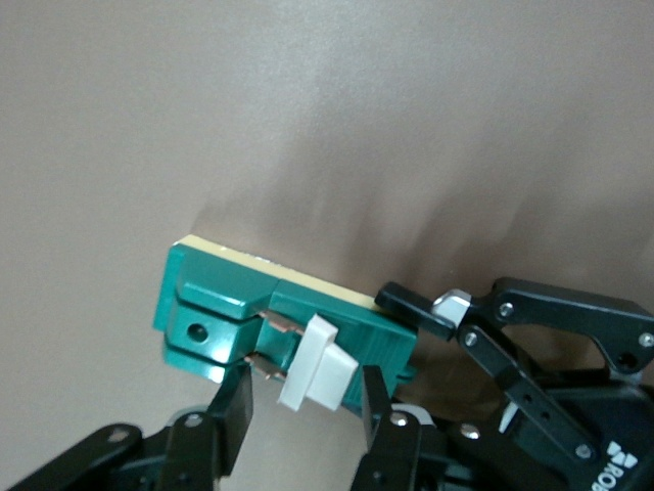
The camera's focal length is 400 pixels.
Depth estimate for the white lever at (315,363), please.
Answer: Approximately 0.157 meters.
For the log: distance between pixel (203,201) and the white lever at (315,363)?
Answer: approx 0.095 meters
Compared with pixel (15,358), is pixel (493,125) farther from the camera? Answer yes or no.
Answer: No
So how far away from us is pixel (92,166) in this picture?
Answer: Looks like 0.192 meters.
